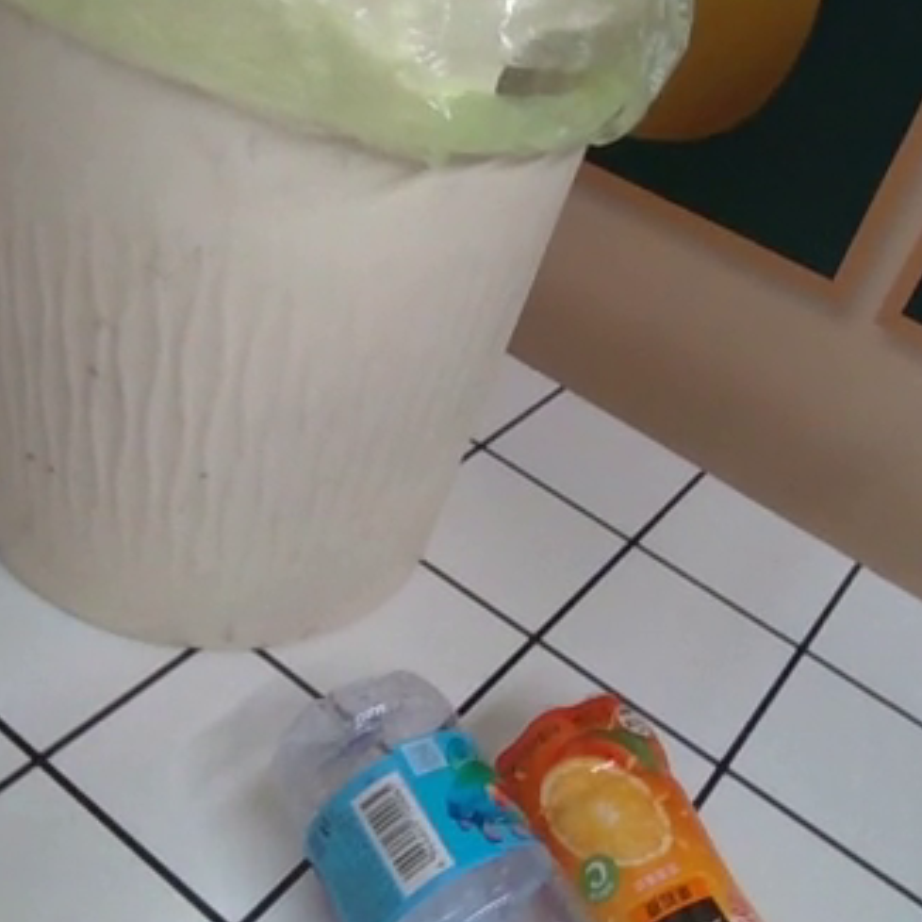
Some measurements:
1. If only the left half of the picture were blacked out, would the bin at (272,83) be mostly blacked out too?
Yes.
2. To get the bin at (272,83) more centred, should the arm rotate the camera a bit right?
No.
